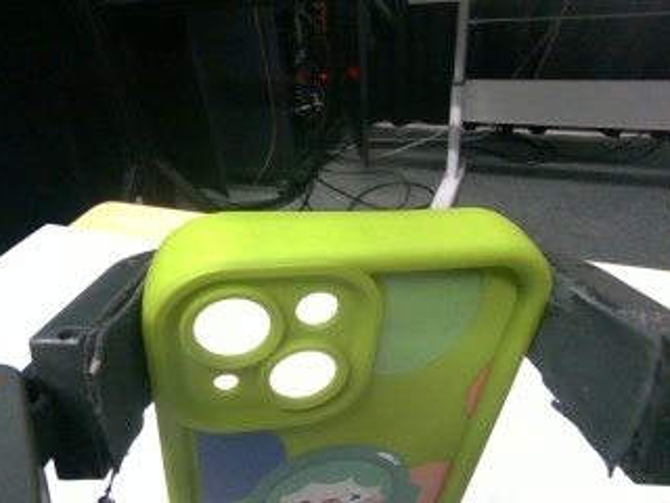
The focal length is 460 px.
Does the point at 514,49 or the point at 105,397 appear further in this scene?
the point at 514,49

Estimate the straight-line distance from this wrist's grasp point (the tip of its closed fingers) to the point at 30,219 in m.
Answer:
1.438

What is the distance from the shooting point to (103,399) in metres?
0.064

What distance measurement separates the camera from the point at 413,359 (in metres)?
0.086

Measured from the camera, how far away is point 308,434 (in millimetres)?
89

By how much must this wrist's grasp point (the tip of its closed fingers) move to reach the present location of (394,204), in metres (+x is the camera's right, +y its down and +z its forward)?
(0.220, -0.183, 1.622)

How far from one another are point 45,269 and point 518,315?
1.817 ft

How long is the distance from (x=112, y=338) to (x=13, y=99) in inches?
55.87

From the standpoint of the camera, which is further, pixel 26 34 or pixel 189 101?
pixel 189 101

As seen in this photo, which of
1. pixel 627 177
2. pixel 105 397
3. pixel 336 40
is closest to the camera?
pixel 105 397

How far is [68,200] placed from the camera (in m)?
1.363

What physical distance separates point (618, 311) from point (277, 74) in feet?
5.100

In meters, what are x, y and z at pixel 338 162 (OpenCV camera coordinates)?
(0.010, -0.394, 2.020)

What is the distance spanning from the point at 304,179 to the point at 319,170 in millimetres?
159

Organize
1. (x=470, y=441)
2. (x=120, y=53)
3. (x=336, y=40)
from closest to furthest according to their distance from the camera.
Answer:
(x=470, y=441)
(x=120, y=53)
(x=336, y=40)

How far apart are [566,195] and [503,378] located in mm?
1781

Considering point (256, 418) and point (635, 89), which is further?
point (635, 89)

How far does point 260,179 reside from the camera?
5.899 ft

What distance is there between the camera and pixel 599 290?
80 millimetres

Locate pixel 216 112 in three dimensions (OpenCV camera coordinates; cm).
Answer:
(-42.6, -50.0, 160.3)

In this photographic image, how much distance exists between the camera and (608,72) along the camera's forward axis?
5.621 feet

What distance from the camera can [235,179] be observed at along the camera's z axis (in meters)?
1.813

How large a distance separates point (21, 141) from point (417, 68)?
5.186 ft

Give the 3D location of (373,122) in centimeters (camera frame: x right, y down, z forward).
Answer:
(18.8, -63.9, 227.7)

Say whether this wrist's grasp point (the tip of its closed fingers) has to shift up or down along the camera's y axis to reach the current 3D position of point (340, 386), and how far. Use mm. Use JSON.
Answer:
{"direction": "down", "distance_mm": 18}

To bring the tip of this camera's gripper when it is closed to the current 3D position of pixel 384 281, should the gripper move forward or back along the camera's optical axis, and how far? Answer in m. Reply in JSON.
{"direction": "back", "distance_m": 0.036}

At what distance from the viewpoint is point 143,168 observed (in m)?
1.520
